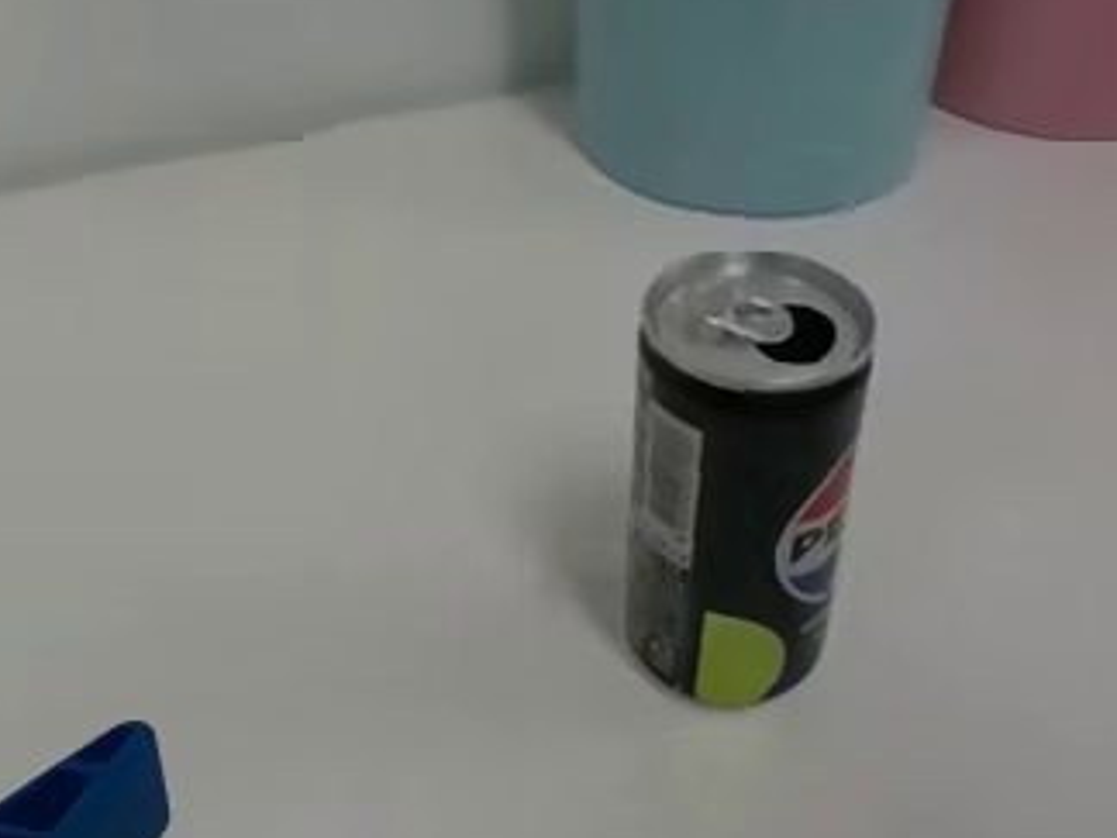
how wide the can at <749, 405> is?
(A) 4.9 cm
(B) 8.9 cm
A
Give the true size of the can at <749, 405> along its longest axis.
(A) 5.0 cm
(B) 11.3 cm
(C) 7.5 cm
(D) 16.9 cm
B
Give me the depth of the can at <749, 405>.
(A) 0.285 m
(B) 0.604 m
A
